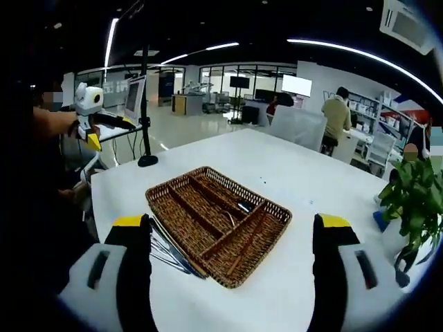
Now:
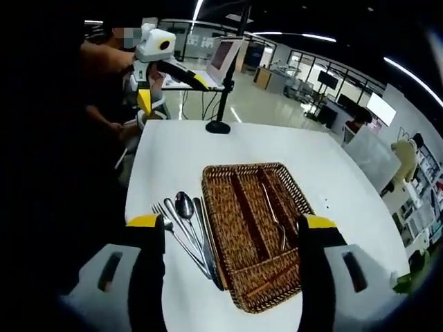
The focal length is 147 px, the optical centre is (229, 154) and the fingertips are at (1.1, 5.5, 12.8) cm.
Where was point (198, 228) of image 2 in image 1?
[161, 238]
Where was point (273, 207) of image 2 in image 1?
[214, 201]
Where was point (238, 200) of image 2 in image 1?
[182, 206]
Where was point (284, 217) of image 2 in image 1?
[225, 204]
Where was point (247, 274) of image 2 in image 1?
[216, 257]
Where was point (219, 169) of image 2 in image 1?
[157, 189]
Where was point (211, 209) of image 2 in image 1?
[164, 221]
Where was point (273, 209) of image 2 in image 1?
[214, 203]
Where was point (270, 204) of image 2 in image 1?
[210, 199]
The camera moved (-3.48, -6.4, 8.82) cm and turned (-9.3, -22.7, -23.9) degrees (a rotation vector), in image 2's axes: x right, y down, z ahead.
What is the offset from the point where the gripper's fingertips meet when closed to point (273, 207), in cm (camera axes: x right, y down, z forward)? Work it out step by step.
In image 1: (214, 201)
Lens distortion: too large to triangulate
Depth ≈ 35.5 cm
Right of the camera ≈ 11.7 cm
Down from the camera ≈ 14.1 cm
From the fingertips = (right, down, depth) − fingertips = (11.7, 14.1, 35.5) − (1.1, 5.5, 12.8) = (10.6, 8.6, 22.7) cm
Between the fingers? no
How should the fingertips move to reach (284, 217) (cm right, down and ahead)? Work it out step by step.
In image 1: (225, 204)
Lens distortion: too large to triangulate
Depth ≈ 32.3 cm
Right of the camera ≈ 13.7 cm
Down from the camera ≈ 15.8 cm
From the fingertips = (right, down, depth) − fingertips = (13.7, 15.8, 32.3) − (1.1, 5.5, 12.8) = (12.6, 10.3, 19.5) cm
Between the fingers? no
